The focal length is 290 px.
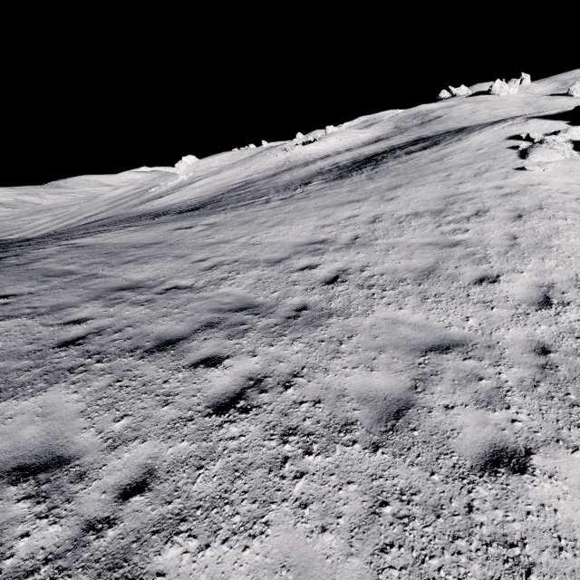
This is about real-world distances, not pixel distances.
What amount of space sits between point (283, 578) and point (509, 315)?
5237 millimetres

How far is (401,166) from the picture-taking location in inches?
654

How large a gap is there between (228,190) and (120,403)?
101 ft

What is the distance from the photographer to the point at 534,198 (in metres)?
9.06

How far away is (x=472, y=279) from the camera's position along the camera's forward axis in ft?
20.4

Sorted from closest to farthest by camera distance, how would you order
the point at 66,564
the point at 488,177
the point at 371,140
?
the point at 66,564, the point at 488,177, the point at 371,140

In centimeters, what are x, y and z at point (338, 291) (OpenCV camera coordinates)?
(113, 3, 678)

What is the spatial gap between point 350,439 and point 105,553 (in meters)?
2.61

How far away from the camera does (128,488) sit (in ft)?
10.3

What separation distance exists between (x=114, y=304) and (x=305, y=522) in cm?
704

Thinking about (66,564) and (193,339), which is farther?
(193,339)

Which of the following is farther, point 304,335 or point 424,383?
point 304,335

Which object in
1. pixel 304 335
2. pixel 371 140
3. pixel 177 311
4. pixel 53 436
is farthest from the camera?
pixel 371 140

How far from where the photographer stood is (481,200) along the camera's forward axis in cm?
979

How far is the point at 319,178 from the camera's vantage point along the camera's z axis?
69.6 feet

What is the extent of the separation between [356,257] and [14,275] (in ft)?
41.1

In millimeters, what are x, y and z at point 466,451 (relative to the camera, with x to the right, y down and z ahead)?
(1939, 1779, 3189)

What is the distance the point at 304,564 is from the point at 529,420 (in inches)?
119

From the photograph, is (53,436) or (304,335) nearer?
(53,436)

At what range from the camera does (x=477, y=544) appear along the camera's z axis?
2.47 meters

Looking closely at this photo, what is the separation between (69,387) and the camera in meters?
4.64

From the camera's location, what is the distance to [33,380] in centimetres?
490

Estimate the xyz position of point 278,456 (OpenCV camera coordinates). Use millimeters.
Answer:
(-131, 1920, 3348)
